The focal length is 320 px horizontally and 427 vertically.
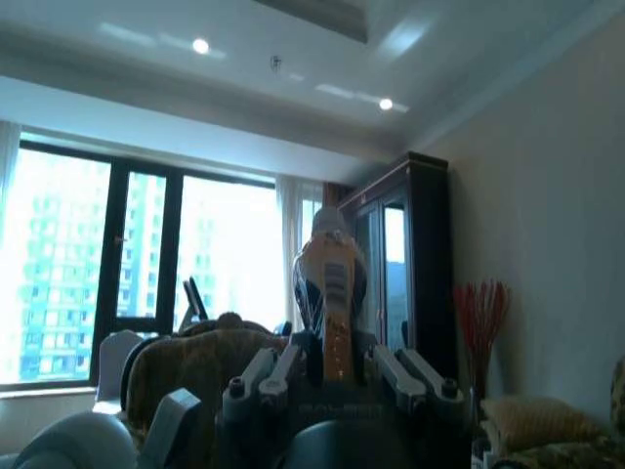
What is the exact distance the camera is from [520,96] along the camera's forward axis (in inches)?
86.53

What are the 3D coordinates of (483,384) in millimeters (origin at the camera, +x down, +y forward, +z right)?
(745, 2149, 1150)

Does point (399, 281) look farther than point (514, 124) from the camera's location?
Yes

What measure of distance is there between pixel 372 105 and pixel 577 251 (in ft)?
5.891

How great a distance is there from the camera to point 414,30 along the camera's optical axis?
2148 millimetres

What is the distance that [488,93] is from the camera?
2.437 meters

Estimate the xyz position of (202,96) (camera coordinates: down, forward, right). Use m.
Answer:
(-0.943, 2.788, -0.993)

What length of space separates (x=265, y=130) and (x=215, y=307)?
177.3 cm

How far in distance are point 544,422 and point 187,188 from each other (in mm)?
3783

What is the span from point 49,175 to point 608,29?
479.3 cm

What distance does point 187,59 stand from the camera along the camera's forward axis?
246.6 centimetres

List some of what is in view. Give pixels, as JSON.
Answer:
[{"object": "bottle", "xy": [331, 293]}, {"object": "window", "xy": [146, 275]}]

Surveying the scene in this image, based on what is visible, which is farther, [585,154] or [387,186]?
[387,186]

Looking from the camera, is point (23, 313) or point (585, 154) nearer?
point (585, 154)

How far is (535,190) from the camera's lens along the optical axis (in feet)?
6.782

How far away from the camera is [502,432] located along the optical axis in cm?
156.2

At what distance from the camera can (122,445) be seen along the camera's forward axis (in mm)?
301

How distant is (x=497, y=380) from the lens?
2231 millimetres
